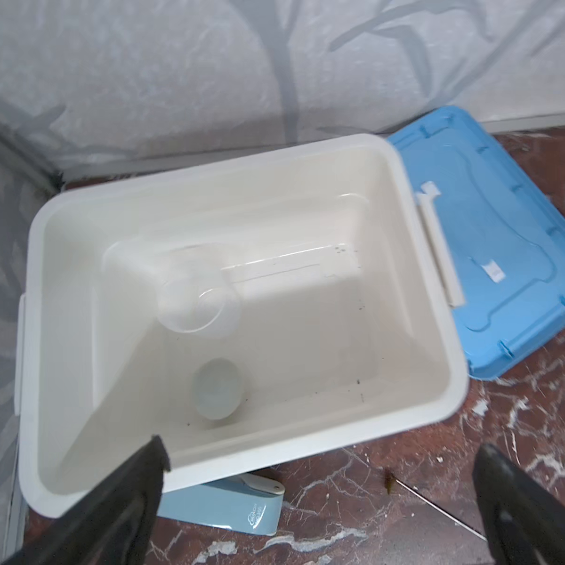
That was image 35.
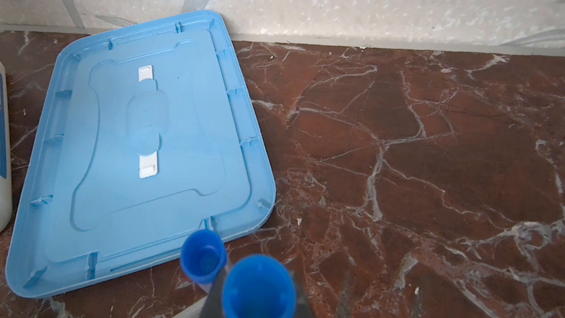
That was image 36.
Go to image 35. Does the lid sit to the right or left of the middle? right
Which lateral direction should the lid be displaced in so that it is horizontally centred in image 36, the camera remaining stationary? right
